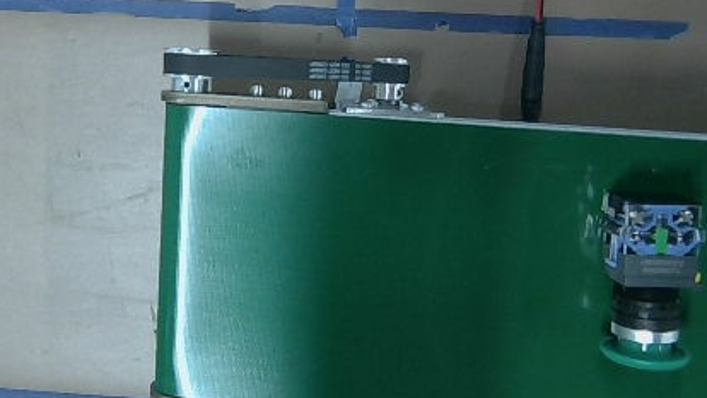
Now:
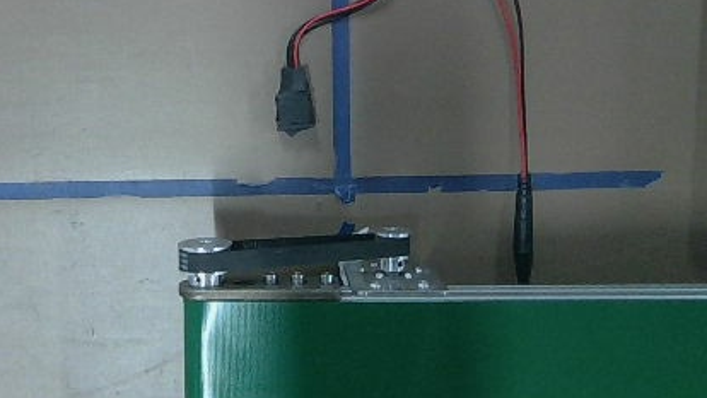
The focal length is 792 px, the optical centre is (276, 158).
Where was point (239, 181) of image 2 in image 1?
[238, 6]
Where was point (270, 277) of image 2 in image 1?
[257, 88]
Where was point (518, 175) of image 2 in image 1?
[532, 16]
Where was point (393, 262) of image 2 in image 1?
[390, 89]
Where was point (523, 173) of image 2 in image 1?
[537, 14]
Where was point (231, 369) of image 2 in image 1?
[211, 178]
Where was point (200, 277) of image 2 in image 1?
[184, 81]
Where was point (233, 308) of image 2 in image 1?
[216, 115]
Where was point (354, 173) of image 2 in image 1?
[358, 4]
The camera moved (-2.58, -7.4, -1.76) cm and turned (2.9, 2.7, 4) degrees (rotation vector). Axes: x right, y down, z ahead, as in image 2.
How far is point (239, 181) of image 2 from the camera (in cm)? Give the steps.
Same point in image 1: (238, 6)
Lens distortion: small
Without the rotation = (238, 6) rotated by (-2.9, -2.7, -4) degrees = (192, 51)
Disparity in y = 51 - 181 = -130 px
Pixels from centre = 51 - 158 = -107 px
Depth = (focal length · move down - pixels from centre · move ahead) / disparity = (792 · (-7.4) - (-107) · (-1.76)) / (-130) = (-5860.8 - 188.32) / (-130) = -6049.12 / (-130) = 46.5 cm
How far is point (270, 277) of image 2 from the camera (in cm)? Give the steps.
Same point in image 1: (257, 88)
Lens distortion: small
Without the rotation = (257, 88) rotated by (-2.9, -2.7, -4) degrees = (216, 131)
Disparity in y = 131 - 277 = -146 px
Pixels from centre = 131 - 158 = -27 px
Depth = (focal length · move down - pixels from centre · move ahead) / disparity = (792 · (-7.4) - (-27) · (-1.76)) / (-146) = (-5860.8 - 47.52) / (-146) = -5908.32 / (-146) = 40.5 cm
